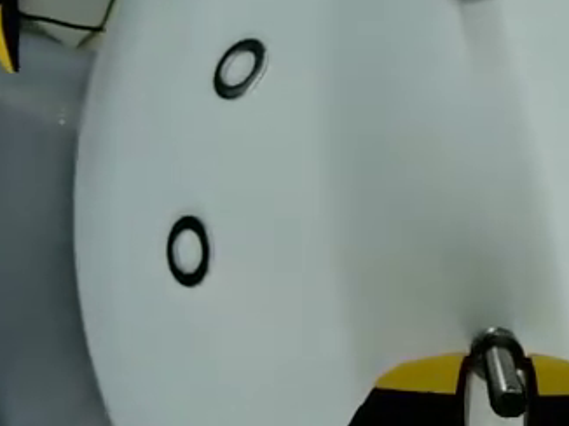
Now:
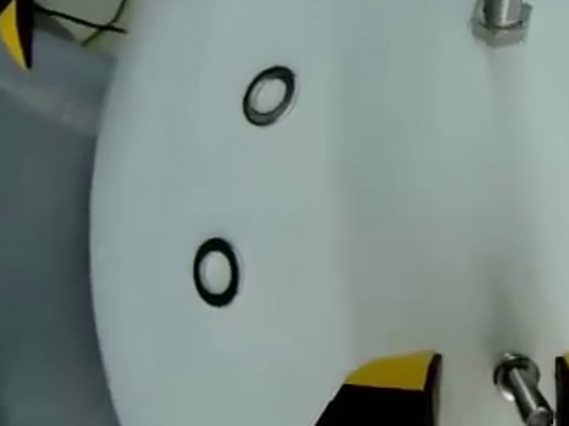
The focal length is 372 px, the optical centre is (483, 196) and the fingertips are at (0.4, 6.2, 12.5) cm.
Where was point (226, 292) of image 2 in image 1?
[197, 270]
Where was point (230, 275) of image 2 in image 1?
[201, 253]
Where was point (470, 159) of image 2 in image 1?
[444, 118]
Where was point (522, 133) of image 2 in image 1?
[499, 88]
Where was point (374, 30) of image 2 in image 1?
out of view
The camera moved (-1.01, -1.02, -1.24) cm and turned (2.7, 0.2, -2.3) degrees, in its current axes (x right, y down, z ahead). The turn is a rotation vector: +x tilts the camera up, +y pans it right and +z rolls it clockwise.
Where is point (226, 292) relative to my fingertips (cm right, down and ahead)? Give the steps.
Match in image 1: (197, 270)
Lens distortion: too large to triangulate
Depth ~ 14.8 cm
Right of the camera ~ -12.8 cm
Down from the camera ~ 4.8 cm
Offset = (right, down, depth) - fingertips = (-12.8, 4.8, 14.8) - (0.4, 6.2, 12.5) = (-13.2, -1.4, 2.3) cm
Between the fingers? no
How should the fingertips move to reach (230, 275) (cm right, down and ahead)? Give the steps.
Match in image 1: (201, 253)
Lens distortion: too large to triangulate
Depth ~ 15.0 cm
Right of the camera ~ -12.5 cm
Down from the camera ~ 3.9 cm
Offset = (right, down, depth) - fingertips = (-12.5, 3.9, 15.0) - (0.4, 6.2, 12.5) = (-12.9, -2.3, 2.5) cm
Between the fingers? no
